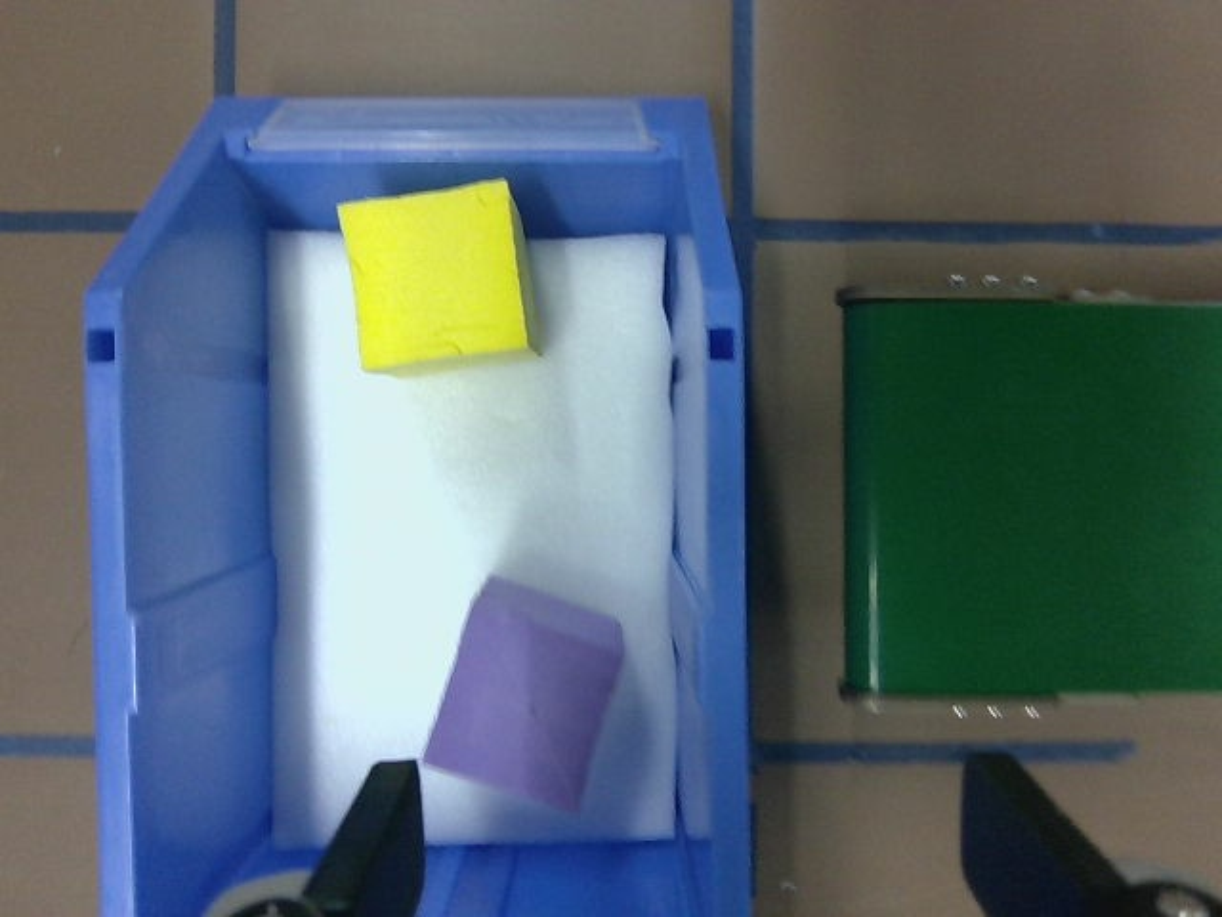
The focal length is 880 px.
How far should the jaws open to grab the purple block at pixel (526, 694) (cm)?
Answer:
5.9 cm
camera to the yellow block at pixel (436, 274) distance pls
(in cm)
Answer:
31.9 cm
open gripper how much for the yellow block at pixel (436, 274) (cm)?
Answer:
6.3 cm
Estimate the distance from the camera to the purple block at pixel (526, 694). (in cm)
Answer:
32.8 cm
